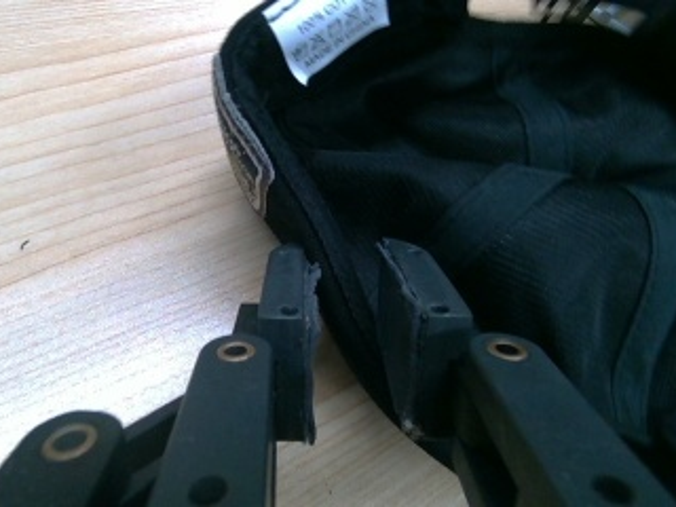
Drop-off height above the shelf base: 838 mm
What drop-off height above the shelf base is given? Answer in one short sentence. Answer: The drop-off height is 838 mm.
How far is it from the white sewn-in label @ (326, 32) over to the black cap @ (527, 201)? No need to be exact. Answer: about 0.06 meters
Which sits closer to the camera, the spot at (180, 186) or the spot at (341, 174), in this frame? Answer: the spot at (341, 174)
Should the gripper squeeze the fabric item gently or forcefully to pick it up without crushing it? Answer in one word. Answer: Gently
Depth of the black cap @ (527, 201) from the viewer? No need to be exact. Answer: about 0.11 meters
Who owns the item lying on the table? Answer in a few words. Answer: Can't tell from the photo.
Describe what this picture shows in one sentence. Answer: A black gripper has its two jaws on either side of the edge of a dark fabric cap, which lies on a light wooden surface with its inside showing.
